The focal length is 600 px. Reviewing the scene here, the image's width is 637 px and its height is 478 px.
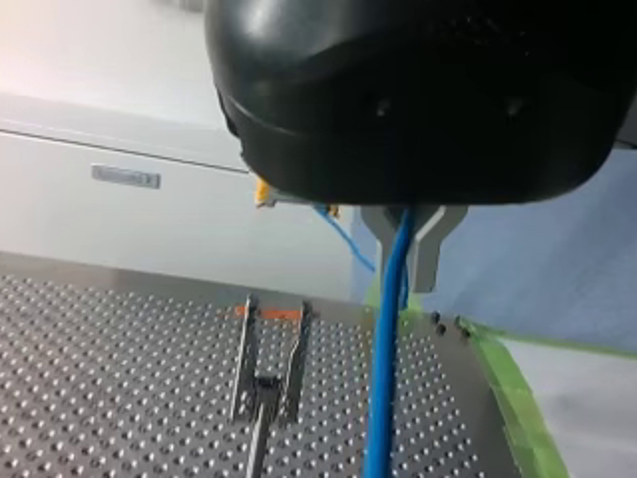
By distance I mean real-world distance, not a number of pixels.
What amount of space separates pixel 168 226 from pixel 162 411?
71.1cm

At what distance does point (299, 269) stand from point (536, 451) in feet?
2.356

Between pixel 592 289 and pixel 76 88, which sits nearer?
pixel 592 289

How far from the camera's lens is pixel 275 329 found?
0.621 meters

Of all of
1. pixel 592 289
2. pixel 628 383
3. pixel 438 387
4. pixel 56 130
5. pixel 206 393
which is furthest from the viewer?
pixel 56 130

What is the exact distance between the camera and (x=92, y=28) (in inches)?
49.34

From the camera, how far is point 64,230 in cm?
113.8

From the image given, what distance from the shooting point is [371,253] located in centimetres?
95.9

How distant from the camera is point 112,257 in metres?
1.151

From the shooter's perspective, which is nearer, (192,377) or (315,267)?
(192,377)

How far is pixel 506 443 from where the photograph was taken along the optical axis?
0.495 m

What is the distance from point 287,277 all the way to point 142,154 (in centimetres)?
34.3

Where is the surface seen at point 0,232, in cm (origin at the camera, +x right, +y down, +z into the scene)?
(-57.1, -1.2, 113.9)

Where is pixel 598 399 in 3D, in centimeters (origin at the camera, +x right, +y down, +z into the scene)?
(28.4, 16.3, 59.5)

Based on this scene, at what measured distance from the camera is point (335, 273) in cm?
116.8

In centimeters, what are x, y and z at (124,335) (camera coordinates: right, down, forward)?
(-17.7, 8.8, 56.5)

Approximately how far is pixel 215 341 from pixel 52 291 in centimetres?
17.6

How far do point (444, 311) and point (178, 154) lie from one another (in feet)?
1.836

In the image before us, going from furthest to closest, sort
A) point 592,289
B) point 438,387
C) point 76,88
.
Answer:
1. point 76,88
2. point 592,289
3. point 438,387

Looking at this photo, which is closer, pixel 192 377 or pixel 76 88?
pixel 192 377

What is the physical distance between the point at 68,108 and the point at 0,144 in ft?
0.671

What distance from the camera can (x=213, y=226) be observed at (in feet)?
3.747

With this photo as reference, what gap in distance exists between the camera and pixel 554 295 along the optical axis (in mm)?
889
